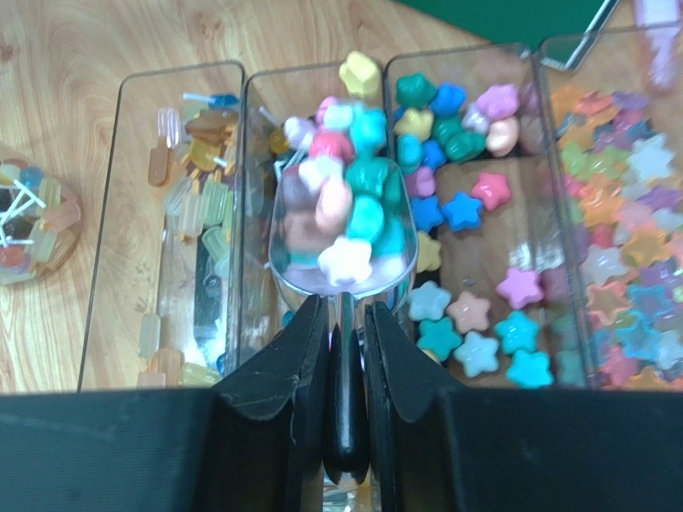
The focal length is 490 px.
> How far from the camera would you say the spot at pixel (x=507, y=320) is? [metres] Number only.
0.267
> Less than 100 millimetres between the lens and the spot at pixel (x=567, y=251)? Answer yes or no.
no
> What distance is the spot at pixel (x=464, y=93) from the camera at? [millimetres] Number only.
288
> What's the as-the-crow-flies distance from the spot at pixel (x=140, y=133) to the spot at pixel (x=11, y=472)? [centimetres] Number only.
35.8
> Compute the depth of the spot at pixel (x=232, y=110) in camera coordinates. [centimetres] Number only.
30.3
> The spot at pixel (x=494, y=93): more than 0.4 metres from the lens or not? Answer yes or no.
no
